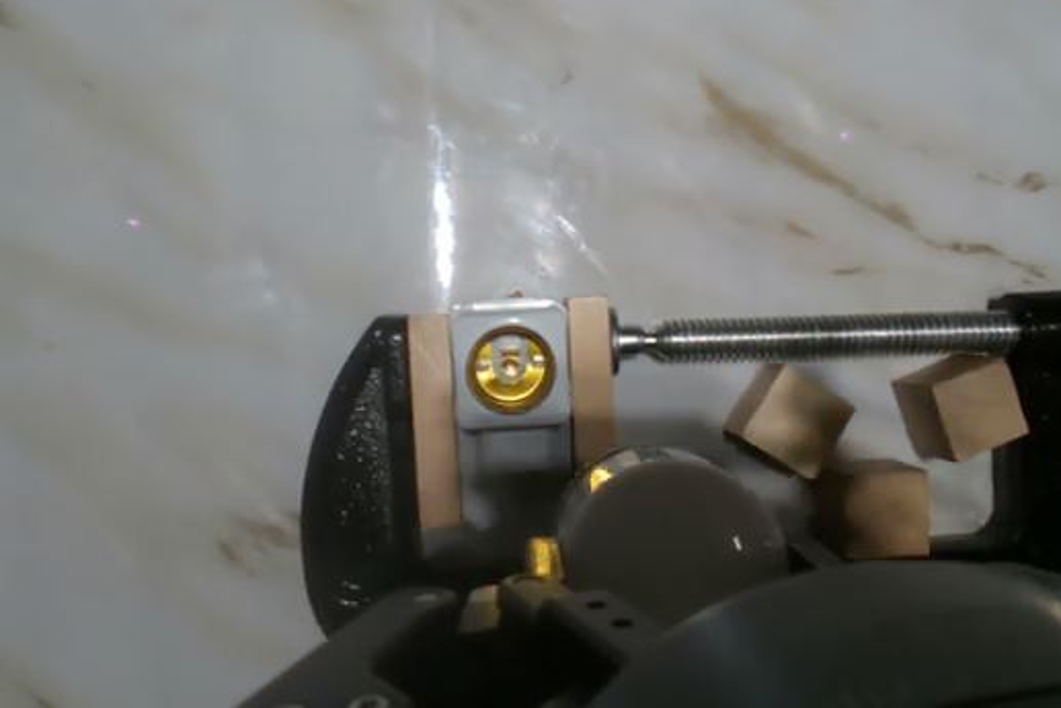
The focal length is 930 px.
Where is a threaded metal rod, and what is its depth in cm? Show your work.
Position in the image: (877, 335)
Edges: (614, 344), (1020, 332)
Size in the image = √((1020 − 614)² + (344 − 332)²) = 406 px
True size ≈ 14.5 cm
Distance = focal length × true size / size in the image = 930 × 14.5 / 406 = 33.2 cm
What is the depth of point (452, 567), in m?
0.34
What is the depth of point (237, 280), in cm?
34.8
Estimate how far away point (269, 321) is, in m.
0.35
